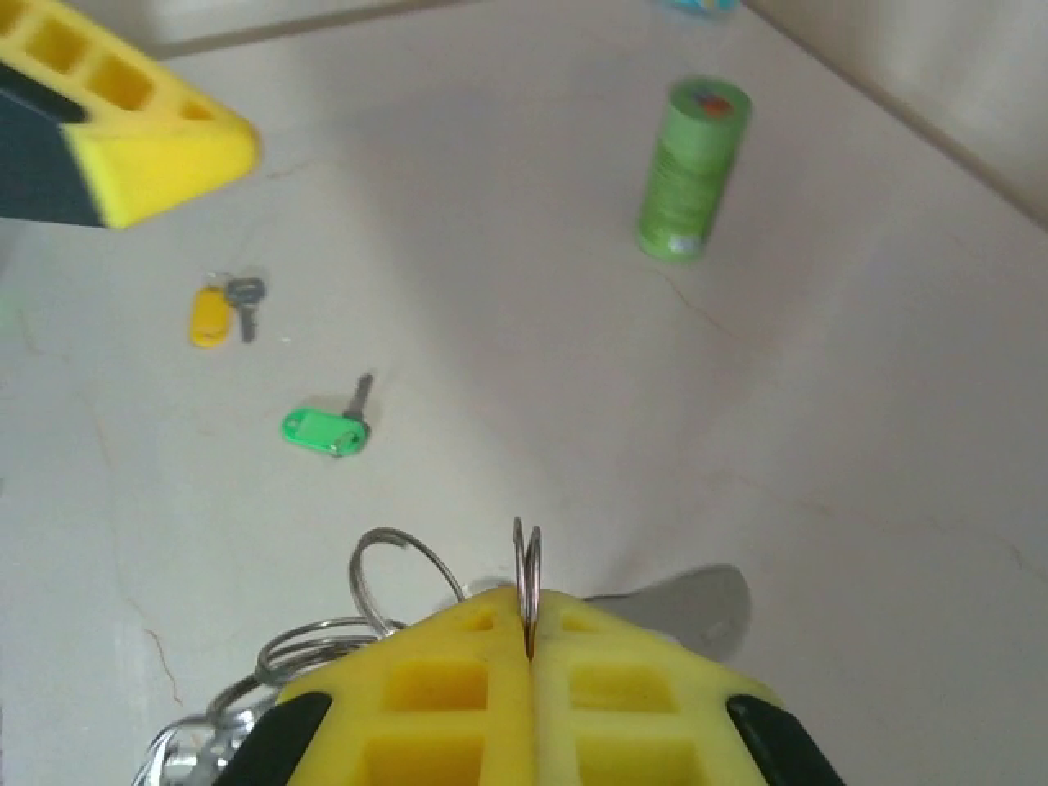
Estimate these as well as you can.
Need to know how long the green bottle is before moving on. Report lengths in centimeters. 11.3
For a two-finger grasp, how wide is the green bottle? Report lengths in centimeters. 4.6
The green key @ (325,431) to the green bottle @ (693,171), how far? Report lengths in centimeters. 26.0
